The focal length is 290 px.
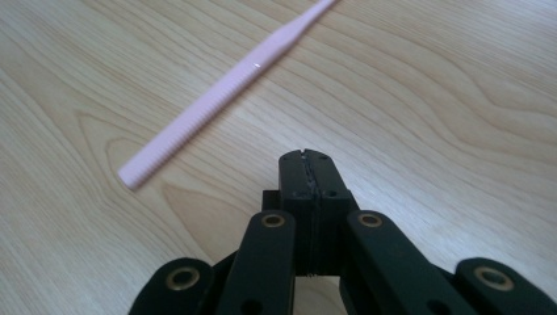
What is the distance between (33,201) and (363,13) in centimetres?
20.1

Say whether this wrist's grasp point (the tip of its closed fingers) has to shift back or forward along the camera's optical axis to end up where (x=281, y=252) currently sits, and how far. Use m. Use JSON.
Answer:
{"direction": "back", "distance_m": 0.053}

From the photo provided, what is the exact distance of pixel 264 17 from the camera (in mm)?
167

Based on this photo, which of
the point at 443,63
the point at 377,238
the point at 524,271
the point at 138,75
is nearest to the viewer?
the point at 377,238

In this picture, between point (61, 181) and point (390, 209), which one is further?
point (61, 181)

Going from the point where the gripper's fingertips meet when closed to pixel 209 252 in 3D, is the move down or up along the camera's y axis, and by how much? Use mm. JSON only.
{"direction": "down", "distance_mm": 35}

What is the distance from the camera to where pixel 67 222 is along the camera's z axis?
0.138 meters

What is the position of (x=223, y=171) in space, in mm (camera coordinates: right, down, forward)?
(-26, 7, 137)

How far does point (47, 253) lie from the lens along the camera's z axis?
0.438ft

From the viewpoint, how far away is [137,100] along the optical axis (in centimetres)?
15.8

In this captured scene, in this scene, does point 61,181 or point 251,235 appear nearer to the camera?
point 251,235

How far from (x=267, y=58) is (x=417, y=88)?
0.077m

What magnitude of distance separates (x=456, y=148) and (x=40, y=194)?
0.668ft

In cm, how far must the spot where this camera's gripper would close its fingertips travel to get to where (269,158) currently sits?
2.8

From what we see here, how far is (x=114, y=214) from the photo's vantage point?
0.136m

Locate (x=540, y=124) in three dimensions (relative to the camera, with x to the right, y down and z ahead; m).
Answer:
(0.117, -0.015, 0.126)

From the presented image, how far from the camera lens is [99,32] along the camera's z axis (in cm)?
18.0

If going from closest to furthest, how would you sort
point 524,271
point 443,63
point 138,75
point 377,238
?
1. point 377,238
2. point 524,271
3. point 443,63
4. point 138,75

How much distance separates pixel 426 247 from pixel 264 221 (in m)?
0.080

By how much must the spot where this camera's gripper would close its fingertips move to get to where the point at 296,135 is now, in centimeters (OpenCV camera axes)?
(0.0, -1.7, 2.7)

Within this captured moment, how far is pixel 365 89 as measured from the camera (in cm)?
14.3

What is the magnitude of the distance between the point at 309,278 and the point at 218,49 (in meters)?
0.129

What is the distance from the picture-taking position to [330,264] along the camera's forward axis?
3.05 inches

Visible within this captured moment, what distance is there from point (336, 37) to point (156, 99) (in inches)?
4.10

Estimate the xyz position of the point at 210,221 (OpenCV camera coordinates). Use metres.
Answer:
(-0.030, 0.029, 0.130)

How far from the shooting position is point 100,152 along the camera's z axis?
0.149 m

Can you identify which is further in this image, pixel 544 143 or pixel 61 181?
pixel 61 181
